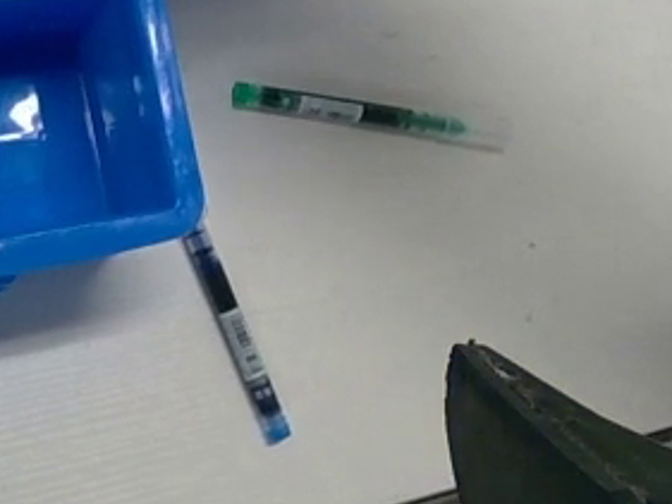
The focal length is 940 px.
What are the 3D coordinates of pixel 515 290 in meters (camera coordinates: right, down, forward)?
(0.084, 0.018, 0.460)

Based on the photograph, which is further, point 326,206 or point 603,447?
point 326,206

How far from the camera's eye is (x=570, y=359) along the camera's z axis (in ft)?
1.54

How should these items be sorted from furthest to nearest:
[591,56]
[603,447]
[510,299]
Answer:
[591,56], [510,299], [603,447]

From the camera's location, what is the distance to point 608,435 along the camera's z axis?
4.16 inches

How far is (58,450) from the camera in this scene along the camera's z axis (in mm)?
353

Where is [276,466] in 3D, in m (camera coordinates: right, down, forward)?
(-0.025, 0.090, 0.394)

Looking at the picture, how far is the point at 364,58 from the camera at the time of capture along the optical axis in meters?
0.44

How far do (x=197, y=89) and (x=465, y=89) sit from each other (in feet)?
0.45

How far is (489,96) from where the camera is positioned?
46.6 centimetres

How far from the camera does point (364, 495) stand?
41.2cm

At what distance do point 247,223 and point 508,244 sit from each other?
0.13 meters

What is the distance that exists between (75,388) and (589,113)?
0.960ft

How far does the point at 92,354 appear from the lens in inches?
14.31

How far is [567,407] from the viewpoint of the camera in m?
0.12

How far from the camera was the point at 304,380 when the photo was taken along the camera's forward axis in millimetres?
405

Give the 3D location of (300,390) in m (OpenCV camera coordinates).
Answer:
(-0.016, 0.059, 0.403)

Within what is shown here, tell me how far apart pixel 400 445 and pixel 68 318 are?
0.16m

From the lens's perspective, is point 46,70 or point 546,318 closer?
point 46,70

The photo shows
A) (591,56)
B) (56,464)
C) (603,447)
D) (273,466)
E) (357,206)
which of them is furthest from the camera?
(591,56)

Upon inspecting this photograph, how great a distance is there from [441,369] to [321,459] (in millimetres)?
72

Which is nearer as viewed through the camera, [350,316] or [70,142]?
[70,142]
